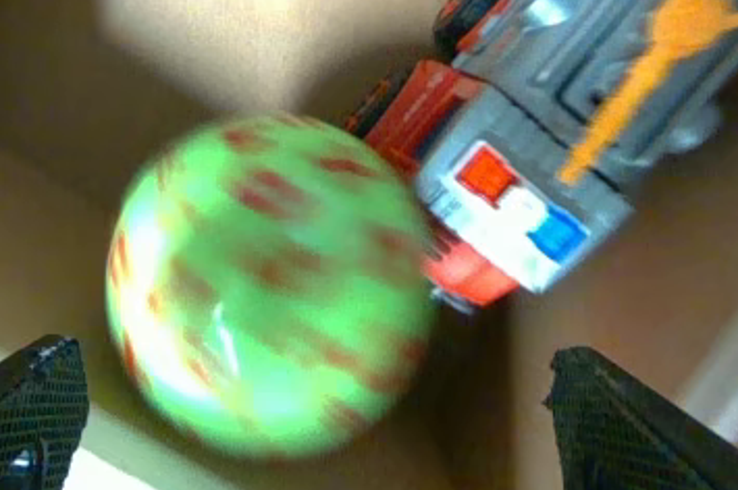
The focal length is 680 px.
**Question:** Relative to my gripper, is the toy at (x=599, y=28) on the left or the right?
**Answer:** right

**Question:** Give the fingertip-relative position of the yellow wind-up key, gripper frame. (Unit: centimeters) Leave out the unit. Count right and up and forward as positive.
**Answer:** (+7.1, +4.1, +5.5)

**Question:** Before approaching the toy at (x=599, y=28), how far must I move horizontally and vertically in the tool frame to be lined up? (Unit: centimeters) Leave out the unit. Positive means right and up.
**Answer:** (+5.8, +3.7)

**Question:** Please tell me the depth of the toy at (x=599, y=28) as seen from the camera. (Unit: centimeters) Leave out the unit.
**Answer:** 13.7

